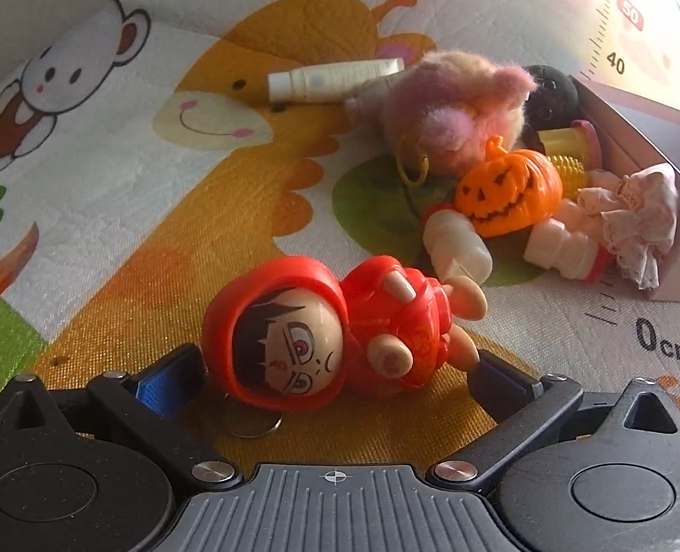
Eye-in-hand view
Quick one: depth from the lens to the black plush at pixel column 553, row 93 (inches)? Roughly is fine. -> Roughly 10 inches from the viewpoint.
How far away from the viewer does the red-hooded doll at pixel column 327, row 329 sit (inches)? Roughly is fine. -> 4 inches, roughly.
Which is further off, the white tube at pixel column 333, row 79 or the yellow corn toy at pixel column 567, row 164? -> The white tube is the more distant one.
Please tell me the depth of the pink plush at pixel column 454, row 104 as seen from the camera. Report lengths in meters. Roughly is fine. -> The pink plush at pixel column 454, row 104 sits about 0.20 meters away.
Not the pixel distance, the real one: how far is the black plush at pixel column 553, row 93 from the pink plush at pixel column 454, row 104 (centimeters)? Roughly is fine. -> Estimated: 11 centimeters.
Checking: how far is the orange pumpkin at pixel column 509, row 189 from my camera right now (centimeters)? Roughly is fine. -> 18 centimeters or so.
